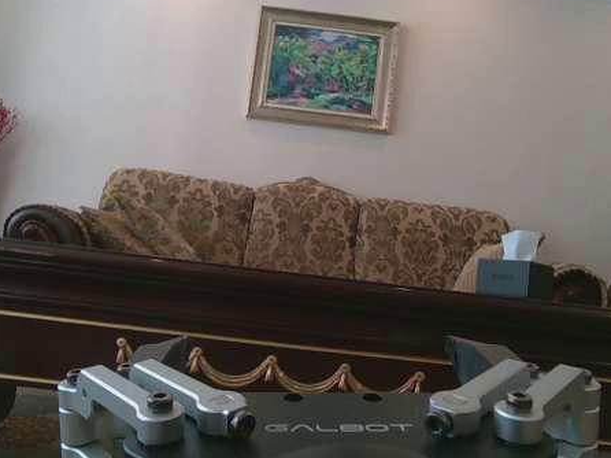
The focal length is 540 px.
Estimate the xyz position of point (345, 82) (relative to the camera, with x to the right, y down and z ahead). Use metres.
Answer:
(0.223, -0.809, 2.964)

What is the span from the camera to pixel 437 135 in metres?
2.97

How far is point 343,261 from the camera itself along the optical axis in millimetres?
2558

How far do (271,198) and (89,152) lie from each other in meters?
1.07

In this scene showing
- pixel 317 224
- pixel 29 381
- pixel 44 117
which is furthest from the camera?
pixel 44 117

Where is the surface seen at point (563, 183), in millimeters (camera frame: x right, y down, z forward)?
(1421, -253, 2963)

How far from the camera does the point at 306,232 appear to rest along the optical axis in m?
2.58

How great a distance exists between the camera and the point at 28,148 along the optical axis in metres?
2.87

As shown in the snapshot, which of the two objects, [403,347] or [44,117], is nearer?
[403,347]

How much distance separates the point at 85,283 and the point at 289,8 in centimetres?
259.3

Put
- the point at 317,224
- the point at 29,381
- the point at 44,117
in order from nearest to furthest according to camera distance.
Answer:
the point at 29,381 → the point at 317,224 → the point at 44,117

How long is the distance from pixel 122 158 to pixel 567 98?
249.8cm

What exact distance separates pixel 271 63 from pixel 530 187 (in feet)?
5.18

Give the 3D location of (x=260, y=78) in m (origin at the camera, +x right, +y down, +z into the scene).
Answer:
(-0.247, -0.830, 2.948)

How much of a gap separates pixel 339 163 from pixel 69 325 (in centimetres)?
228.9

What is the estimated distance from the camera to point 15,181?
9.356ft

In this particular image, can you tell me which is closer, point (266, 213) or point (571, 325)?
point (571, 325)

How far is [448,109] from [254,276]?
8.231 ft

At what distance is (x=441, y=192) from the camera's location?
9.628 ft

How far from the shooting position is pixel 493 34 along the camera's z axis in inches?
119.47

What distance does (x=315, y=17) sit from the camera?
9.781 ft

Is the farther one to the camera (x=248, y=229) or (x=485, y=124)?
(x=485, y=124)

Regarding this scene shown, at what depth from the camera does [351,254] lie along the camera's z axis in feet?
8.47
